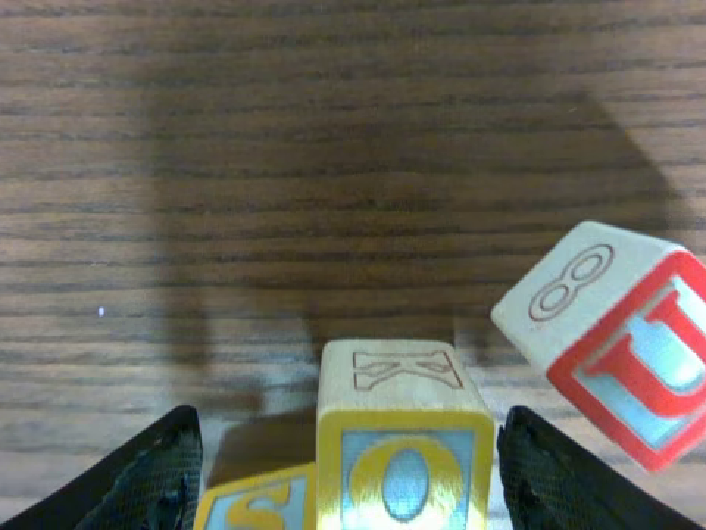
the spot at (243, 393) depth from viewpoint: 11.1 cm
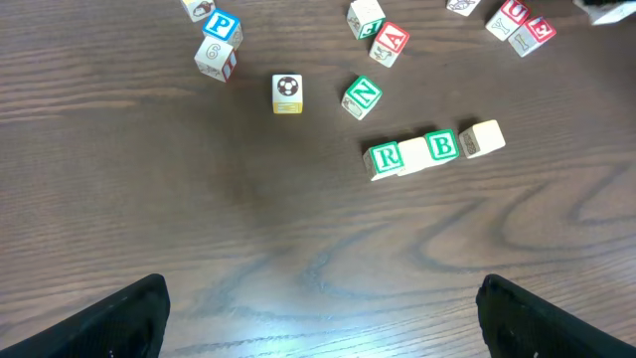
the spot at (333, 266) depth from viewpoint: 32.5 cm
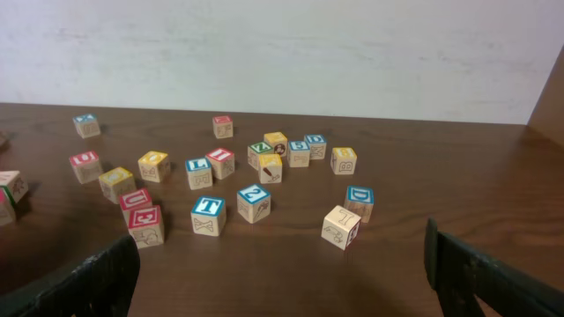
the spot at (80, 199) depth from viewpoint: 35.9 cm
